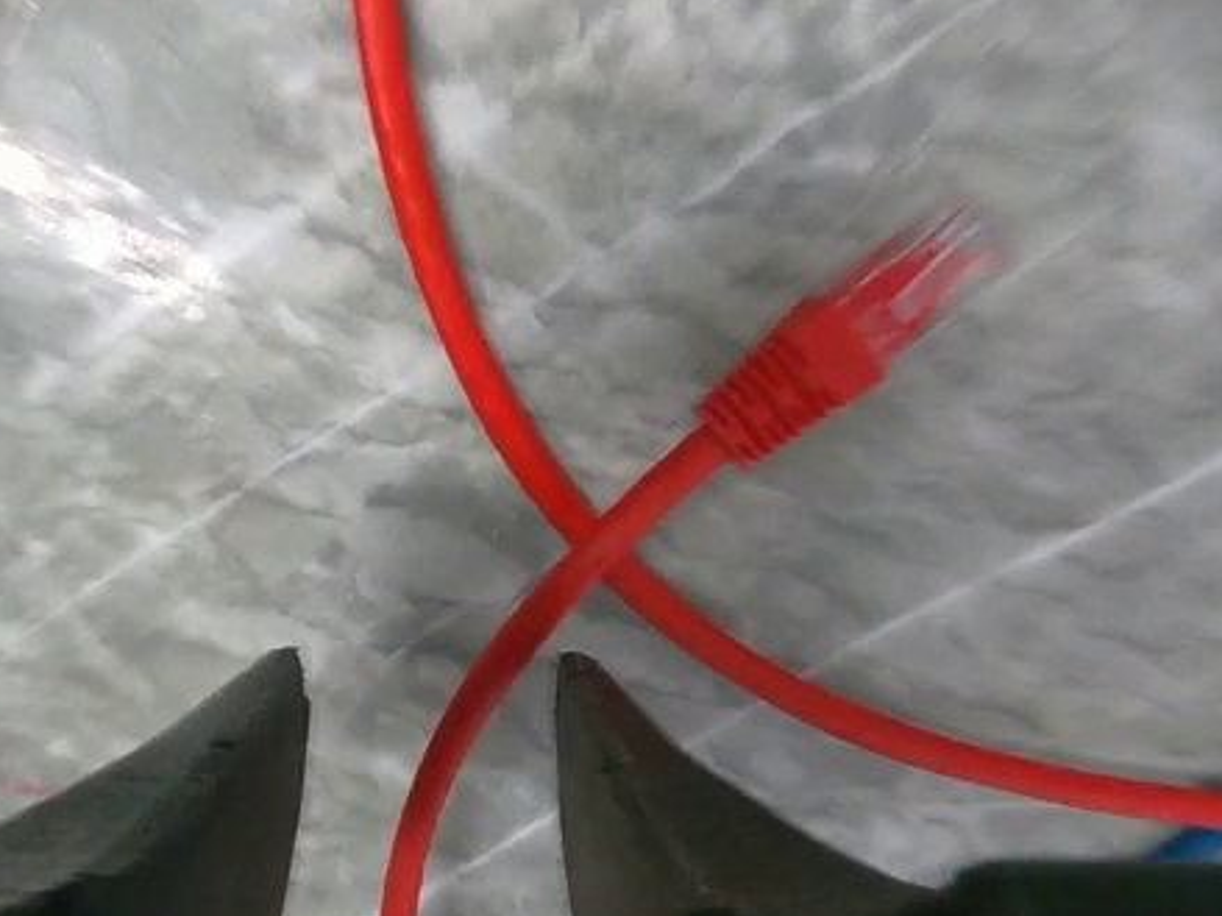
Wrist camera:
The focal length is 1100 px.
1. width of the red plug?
1.3 centimeters
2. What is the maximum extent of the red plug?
4.4 centimeters
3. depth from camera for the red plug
13.9 centimeters
